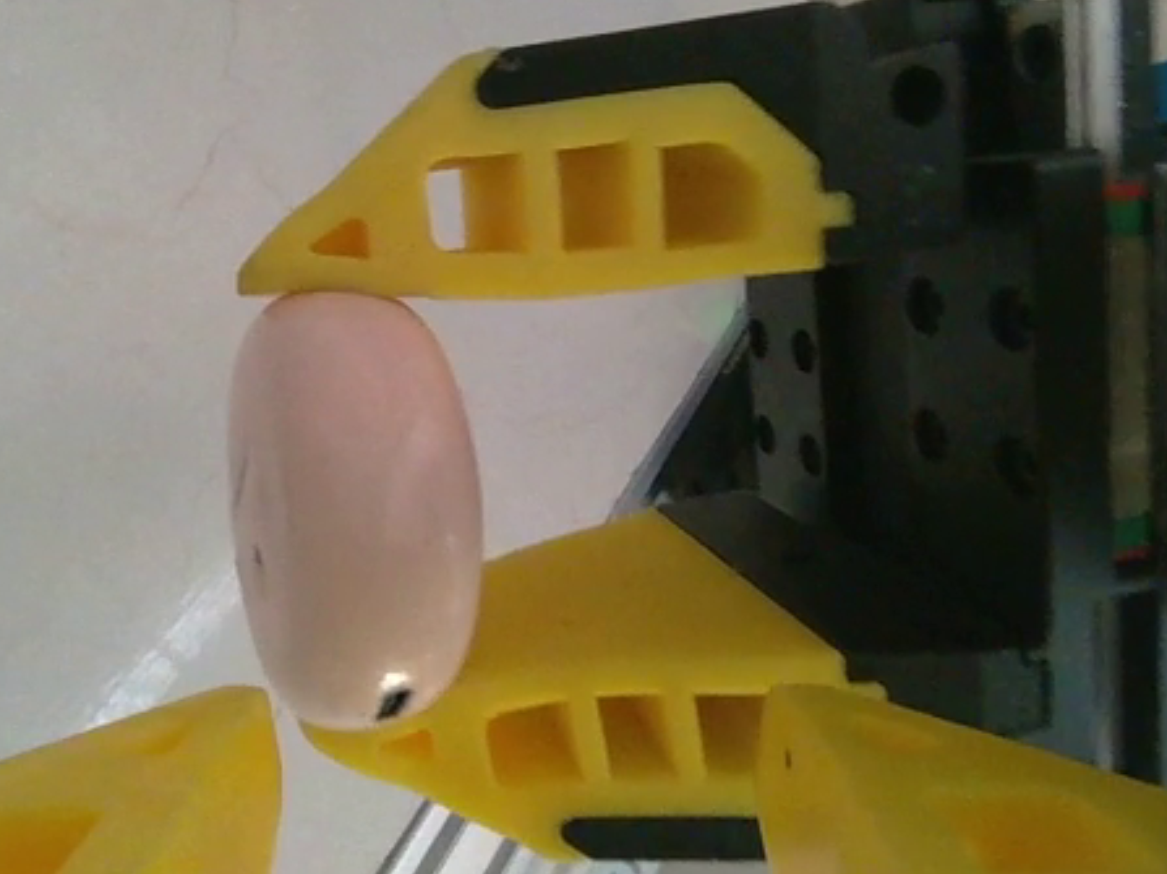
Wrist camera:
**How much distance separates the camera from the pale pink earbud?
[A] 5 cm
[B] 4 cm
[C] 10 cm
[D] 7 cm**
C

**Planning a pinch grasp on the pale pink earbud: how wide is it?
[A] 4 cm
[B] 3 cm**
B

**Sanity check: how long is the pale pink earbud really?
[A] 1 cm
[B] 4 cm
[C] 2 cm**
B

